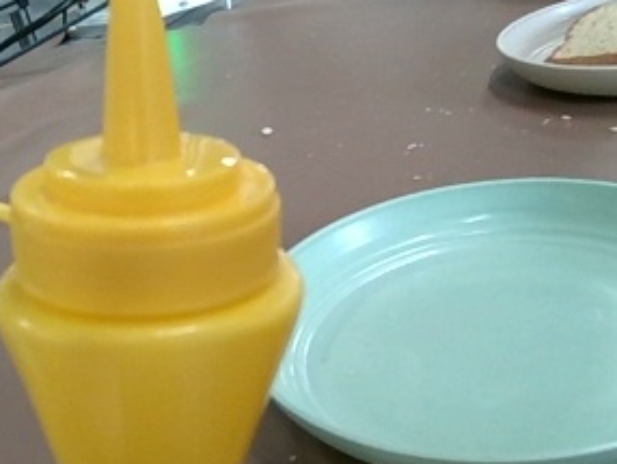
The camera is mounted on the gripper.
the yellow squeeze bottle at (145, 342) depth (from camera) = 10.6 centimetres.
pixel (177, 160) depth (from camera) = 11.5 centimetres.
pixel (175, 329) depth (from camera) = 10.8 centimetres.
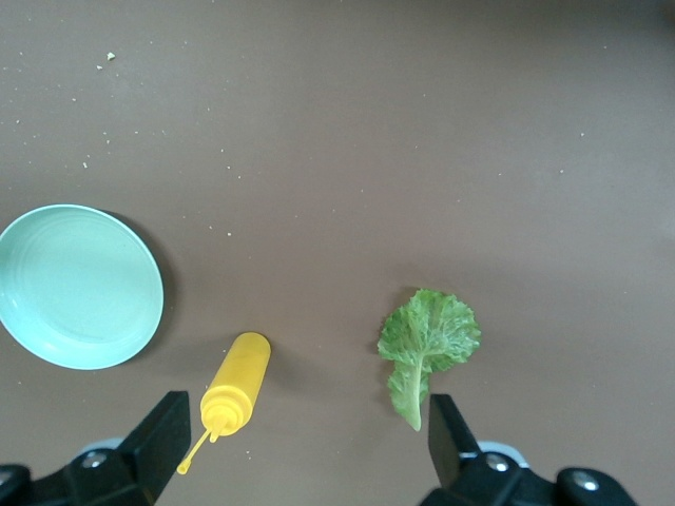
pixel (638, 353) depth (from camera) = 52.4 centimetres.
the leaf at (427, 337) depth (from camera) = 49.1 centimetres.
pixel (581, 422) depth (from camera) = 54.2 centimetres.
